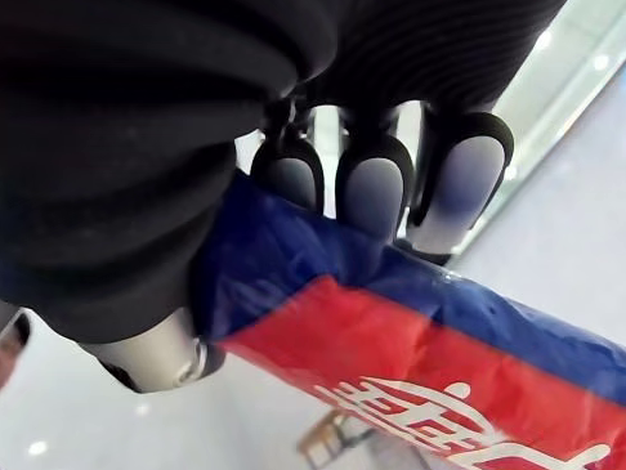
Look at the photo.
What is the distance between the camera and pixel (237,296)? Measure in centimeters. Approximately 8.0 cm.
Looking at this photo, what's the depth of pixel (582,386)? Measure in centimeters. Approximately 7.7 cm.
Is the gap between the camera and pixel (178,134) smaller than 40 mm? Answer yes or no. No.
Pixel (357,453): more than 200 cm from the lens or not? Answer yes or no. No.
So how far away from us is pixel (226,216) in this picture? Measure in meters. Approximately 0.080 m.
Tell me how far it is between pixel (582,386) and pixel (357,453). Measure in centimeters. Approximately 77.7 cm.
